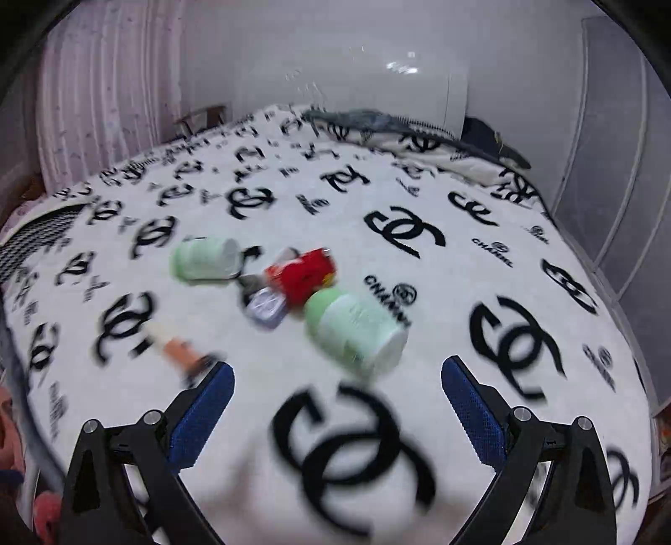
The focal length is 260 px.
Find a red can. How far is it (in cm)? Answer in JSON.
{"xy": [304, 275], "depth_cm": 22.7}
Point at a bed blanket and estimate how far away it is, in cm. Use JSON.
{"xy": [513, 216], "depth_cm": 38.0}
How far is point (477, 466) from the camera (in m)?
0.127
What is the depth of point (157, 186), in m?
0.514
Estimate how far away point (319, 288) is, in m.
0.235
